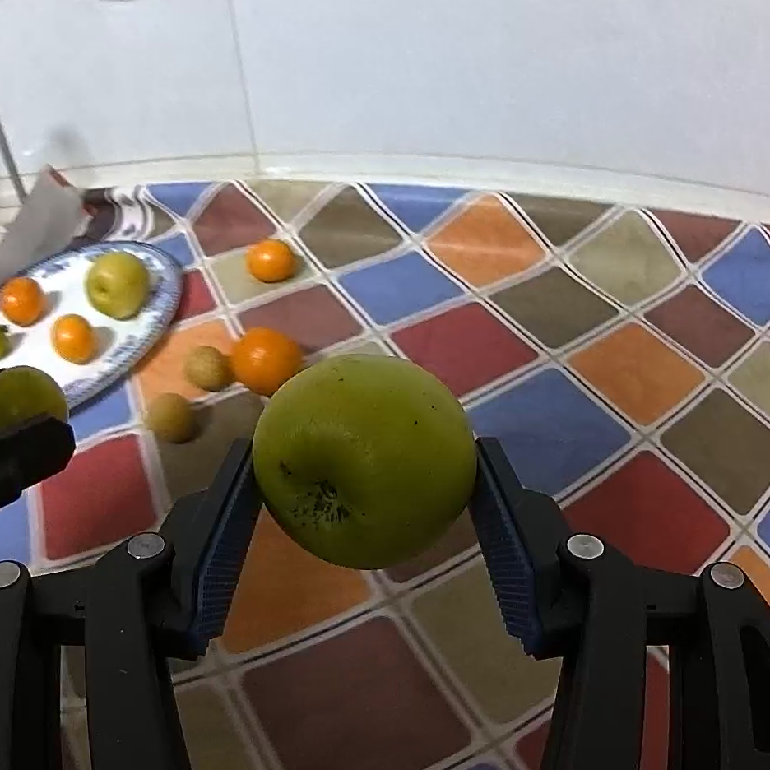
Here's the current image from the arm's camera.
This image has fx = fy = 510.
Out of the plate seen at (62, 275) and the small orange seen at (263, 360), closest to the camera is the small orange.
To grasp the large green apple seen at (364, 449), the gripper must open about 46 millimeters.
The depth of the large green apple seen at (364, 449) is 94 millimeters.
